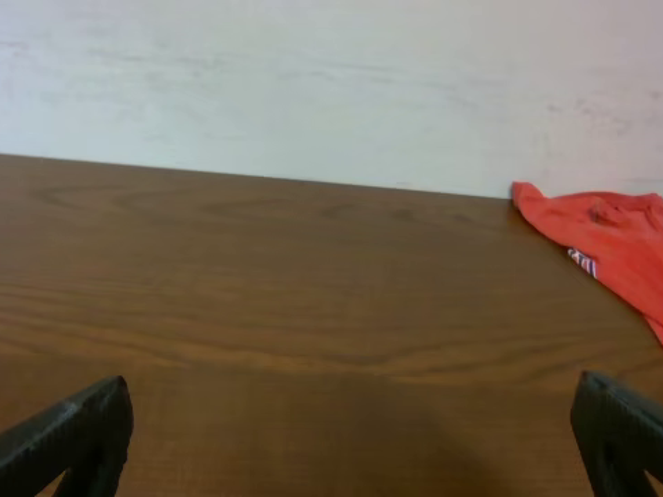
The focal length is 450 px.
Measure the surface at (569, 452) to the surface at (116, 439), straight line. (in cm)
28.9 cm
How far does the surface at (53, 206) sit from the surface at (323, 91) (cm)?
33.3 cm
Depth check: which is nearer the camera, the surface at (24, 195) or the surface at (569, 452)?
the surface at (569, 452)
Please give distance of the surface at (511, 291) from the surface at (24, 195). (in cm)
54.1 cm
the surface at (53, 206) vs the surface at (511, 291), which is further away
the surface at (53, 206)
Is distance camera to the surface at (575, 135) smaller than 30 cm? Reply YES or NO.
NO
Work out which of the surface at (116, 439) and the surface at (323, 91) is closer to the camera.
the surface at (116, 439)
